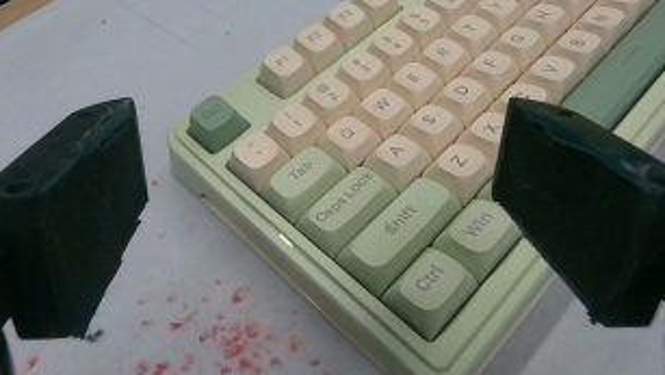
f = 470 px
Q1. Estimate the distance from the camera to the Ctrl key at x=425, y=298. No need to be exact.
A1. 5 inches.

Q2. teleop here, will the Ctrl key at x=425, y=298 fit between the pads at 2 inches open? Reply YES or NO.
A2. YES.

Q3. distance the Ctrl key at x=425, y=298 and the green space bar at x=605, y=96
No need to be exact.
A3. 4 inches.

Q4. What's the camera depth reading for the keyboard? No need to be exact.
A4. 8 inches.

